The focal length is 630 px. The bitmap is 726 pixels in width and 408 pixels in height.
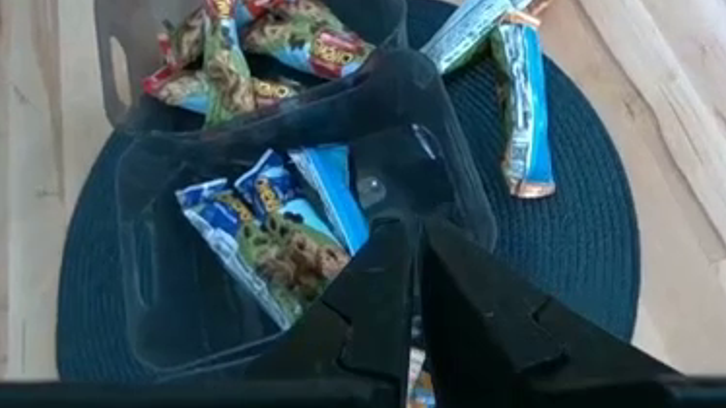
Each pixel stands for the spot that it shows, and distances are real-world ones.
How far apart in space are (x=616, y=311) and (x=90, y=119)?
39.7 centimetres

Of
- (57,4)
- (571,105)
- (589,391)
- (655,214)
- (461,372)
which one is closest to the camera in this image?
(589,391)

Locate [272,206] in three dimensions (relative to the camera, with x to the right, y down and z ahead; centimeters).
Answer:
(-5.6, 0.1, 39.4)

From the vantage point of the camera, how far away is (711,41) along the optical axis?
1.331ft

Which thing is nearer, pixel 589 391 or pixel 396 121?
pixel 589 391

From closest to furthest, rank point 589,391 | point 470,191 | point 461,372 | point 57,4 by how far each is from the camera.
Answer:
point 589,391 < point 461,372 < point 470,191 < point 57,4

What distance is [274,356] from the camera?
64mm

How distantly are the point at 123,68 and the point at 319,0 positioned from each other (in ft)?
0.482

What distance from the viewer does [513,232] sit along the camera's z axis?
389mm

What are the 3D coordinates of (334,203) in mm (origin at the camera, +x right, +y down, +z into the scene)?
(-17, -1, 383)

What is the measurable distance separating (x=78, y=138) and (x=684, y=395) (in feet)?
1.674

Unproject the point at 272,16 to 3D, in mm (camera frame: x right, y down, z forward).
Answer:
(-65, -135, 446)

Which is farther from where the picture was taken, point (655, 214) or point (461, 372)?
point (655, 214)

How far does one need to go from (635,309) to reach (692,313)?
0.030m

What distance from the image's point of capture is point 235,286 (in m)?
0.403

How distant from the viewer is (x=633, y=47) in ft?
1.364

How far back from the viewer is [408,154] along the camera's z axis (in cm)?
41.6

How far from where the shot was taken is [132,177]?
374mm

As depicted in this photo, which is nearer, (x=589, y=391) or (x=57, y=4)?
(x=589, y=391)

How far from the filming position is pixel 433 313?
0.093 meters

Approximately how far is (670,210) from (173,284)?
300 mm

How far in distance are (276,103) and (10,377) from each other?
0.830 ft

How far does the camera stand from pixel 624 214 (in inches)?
14.89
